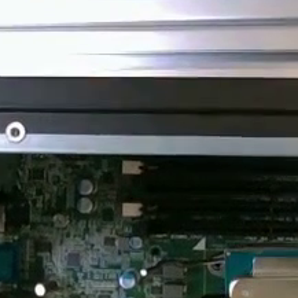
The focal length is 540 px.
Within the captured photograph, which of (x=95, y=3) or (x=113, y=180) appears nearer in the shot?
(x=113, y=180)

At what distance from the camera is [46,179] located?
0.992 ft

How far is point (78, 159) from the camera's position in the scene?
0.298 m

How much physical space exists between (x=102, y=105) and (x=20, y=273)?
0.193 meters

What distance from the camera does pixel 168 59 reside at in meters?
0.311

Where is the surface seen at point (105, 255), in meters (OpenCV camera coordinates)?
(-0.022, 0.056, 0.293)

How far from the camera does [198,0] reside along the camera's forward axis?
31.0cm

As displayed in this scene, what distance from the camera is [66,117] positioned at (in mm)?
137

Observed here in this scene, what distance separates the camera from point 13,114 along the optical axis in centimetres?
14.0

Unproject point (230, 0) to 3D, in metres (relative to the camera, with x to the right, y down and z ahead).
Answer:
(0.046, -0.084, 0.306)

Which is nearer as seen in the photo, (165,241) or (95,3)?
(165,241)

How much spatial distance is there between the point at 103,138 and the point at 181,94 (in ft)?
0.071

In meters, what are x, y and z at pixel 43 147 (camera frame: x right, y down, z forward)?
(-0.025, 0.000, 0.139)

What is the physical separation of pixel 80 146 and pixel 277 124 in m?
0.048

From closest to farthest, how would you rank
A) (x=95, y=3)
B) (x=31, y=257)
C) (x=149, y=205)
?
1. (x=149, y=205)
2. (x=31, y=257)
3. (x=95, y=3)

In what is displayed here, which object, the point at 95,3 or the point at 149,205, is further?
the point at 95,3

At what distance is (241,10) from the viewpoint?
0.997ft

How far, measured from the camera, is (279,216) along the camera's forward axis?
0.270 metres

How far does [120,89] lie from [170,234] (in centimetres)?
16.1

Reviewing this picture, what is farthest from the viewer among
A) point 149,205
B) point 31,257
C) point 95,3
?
point 95,3

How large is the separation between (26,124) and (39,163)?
167 mm

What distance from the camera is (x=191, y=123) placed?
130mm

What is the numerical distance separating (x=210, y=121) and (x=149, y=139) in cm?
1.5
